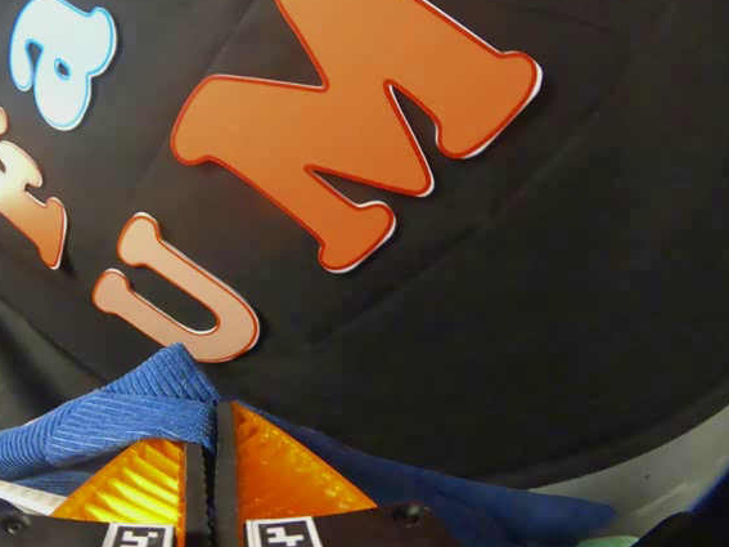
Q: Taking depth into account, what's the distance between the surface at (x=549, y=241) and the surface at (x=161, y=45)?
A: about 0.560 m
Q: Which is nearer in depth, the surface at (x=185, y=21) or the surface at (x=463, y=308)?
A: the surface at (x=185, y=21)
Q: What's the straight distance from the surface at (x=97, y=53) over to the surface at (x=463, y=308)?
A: about 0.646 m
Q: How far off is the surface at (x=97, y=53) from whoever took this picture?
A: about 0.396 m
